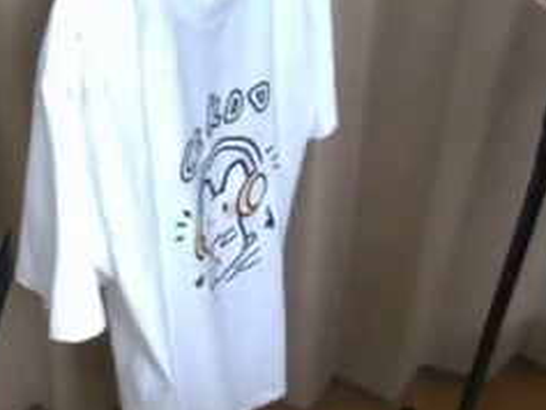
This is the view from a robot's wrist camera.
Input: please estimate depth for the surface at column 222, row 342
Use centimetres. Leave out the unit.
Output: 93.7
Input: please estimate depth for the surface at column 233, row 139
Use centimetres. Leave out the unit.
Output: 81.5
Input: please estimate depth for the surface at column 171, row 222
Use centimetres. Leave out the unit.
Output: 73.6
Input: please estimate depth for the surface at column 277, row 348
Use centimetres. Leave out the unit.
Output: 108.8
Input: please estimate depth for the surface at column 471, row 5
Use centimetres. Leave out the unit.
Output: 99.3
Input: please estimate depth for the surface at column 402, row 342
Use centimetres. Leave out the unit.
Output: 140.0
